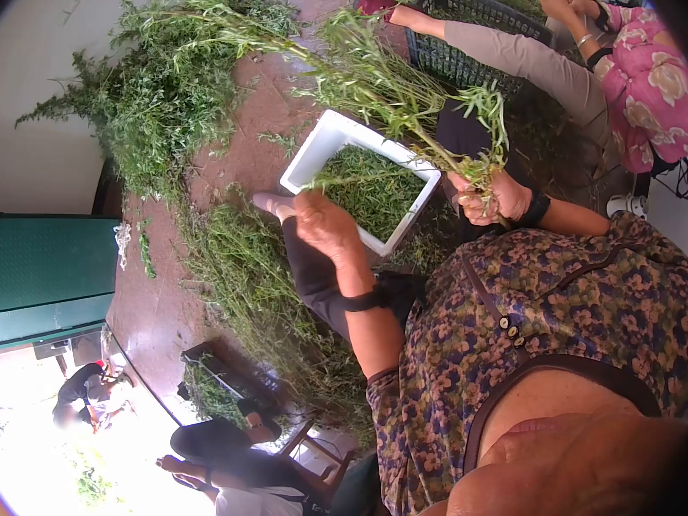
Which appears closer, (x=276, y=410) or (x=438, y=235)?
(x=438, y=235)

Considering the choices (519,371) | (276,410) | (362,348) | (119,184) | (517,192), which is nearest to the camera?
(519,371)

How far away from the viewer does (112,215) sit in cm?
148.2

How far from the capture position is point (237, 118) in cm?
107.6

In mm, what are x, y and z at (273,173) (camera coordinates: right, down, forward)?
(-290, -352, 1032)

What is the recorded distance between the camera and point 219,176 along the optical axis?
1.128 meters

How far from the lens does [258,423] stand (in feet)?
2.978

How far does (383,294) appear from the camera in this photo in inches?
20.41

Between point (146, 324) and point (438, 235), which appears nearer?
point (438, 235)

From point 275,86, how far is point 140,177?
1084 millimetres

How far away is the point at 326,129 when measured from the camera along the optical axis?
767mm

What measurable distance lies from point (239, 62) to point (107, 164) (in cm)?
147.9

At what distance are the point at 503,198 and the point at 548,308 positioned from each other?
0.537 feet

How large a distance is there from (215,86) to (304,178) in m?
0.858

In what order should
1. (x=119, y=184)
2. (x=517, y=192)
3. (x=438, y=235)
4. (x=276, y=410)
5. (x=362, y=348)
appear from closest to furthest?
1. (x=517, y=192)
2. (x=362, y=348)
3. (x=438, y=235)
4. (x=276, y=410)
5. (x=119, y=184)

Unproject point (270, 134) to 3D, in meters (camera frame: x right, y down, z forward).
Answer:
(-0.316, -0.539, 1.032)

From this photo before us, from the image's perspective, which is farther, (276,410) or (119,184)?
(119,184)

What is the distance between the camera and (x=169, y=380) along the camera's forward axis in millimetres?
1403

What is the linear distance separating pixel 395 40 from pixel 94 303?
3.184m

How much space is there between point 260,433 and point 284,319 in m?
0.532

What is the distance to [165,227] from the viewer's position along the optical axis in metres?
1.257

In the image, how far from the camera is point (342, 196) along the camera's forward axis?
85.7 cm

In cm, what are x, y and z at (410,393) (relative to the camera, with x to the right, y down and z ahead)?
(7.7, 15.3, 26.2)
